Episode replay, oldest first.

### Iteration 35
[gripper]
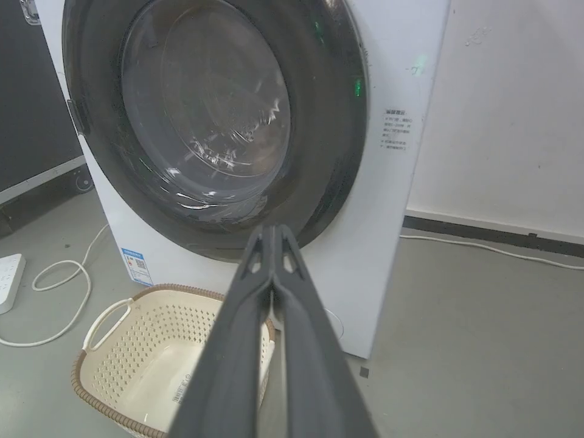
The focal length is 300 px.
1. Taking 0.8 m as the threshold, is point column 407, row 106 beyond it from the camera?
No

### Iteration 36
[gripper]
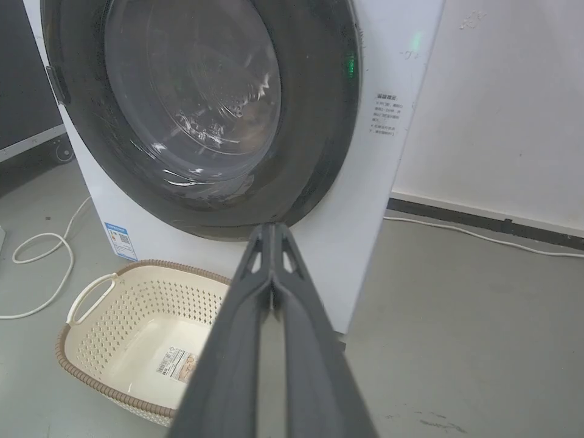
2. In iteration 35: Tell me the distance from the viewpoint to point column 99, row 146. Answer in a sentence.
It's 0.496 m away.
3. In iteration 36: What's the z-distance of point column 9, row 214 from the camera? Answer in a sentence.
It's roughly 0.910 m from the lens.
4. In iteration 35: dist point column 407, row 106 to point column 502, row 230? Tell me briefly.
About 0.761 m.
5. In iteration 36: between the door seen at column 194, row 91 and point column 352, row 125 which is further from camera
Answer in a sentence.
The door seen at column 194, row 91 is the more distant one.
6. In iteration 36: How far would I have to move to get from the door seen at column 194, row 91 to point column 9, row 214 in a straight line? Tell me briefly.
Close to 0.944 m.
